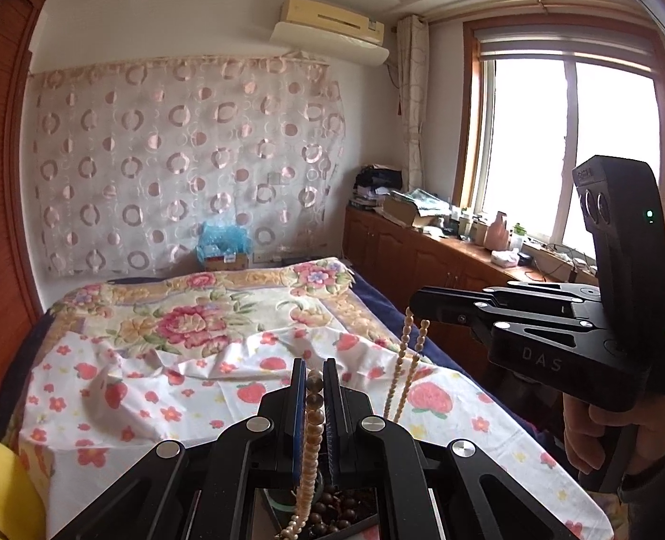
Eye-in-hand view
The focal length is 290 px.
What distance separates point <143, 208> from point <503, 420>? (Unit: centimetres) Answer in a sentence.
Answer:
The actual distance between point <143, 208> and point <503, 420> is close to 206 centimeters.
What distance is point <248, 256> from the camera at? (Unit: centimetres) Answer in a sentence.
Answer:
The range from the camera to point <248, 256> is 196 centimeters.
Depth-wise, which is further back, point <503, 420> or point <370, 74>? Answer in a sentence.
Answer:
For point <503, 420> versus point <370, 74>, the deeper object is point <370, 74>.
